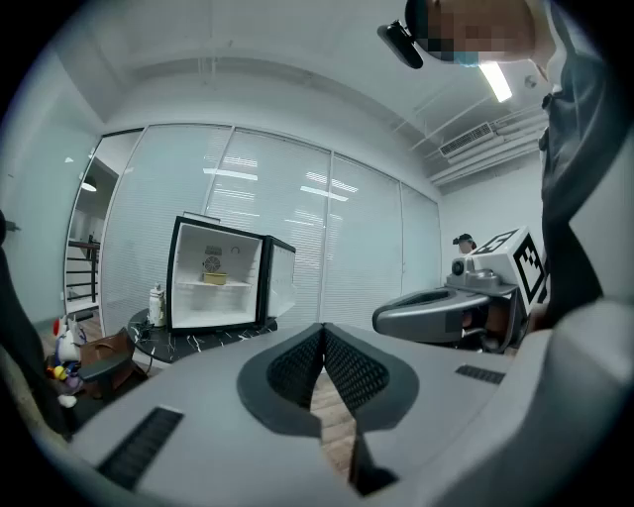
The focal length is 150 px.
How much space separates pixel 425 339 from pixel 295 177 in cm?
154.0

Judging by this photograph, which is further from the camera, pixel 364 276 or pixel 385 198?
pixel 385 198

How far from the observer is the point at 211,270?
0.705 m

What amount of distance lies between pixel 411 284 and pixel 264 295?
76.49 inches

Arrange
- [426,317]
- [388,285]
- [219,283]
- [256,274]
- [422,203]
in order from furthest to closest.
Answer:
[422,203] → [388,285] → [256,274] → [219,283] → [426,317]

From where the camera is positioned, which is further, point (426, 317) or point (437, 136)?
point (437, 136)

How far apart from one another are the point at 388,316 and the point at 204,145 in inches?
72.72

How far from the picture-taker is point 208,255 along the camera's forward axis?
703mm

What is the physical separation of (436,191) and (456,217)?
636 millimetres

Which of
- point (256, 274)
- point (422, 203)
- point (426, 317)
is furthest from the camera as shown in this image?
point (422, 203)

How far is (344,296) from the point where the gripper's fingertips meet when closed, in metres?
1.421

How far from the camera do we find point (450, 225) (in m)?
2.252

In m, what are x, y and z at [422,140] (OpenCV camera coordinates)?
(1.720, -1.882, 1.851)

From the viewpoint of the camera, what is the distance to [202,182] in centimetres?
104.3

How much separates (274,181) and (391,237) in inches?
58.59

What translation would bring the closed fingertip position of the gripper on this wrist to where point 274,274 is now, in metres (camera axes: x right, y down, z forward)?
(-0.246, 0.067, 0.664)

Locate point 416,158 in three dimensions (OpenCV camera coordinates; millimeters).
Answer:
(1817, -1756, 2243)

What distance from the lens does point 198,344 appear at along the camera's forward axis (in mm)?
434

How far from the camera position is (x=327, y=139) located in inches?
60.66

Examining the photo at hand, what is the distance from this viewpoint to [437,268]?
2152mm

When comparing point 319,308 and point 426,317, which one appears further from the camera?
point 319,308

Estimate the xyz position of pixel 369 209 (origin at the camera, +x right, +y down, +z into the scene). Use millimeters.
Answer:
(579, -505, 1668)

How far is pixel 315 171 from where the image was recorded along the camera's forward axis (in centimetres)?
145.6

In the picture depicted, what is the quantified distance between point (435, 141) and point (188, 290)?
12.045 feet

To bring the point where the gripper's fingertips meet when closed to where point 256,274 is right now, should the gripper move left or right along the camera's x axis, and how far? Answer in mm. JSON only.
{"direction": "left", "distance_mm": 329}

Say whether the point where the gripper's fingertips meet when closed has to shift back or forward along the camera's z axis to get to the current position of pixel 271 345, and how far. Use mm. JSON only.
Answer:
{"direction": "back", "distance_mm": 38}

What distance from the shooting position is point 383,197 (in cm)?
178.5
